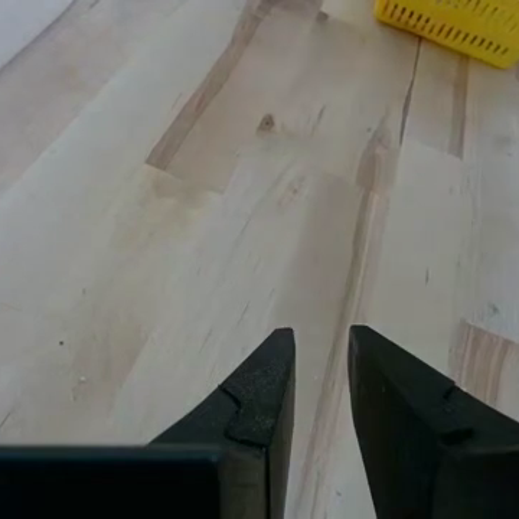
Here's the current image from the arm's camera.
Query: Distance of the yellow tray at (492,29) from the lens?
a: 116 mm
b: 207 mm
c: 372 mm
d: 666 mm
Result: c
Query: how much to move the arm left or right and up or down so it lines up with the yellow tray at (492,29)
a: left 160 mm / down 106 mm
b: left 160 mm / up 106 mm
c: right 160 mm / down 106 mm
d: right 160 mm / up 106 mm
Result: d
